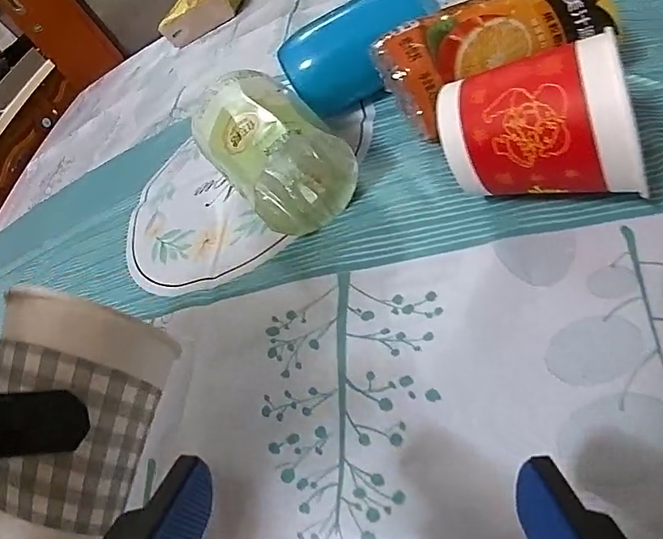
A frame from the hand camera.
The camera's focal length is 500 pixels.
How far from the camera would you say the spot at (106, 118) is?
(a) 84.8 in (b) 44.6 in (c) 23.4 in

(c) 23.4 in

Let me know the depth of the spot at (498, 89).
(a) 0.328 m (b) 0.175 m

(b) 0.175 m

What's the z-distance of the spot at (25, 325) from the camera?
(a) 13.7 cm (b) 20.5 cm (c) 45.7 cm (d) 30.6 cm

(a) 13.7 cm

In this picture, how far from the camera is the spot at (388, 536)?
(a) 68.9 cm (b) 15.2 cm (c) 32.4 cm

(b) 15.2 cm

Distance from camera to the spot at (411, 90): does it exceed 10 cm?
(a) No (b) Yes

(b) Yes

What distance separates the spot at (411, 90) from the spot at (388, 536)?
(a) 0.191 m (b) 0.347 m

(a) 0.191 m

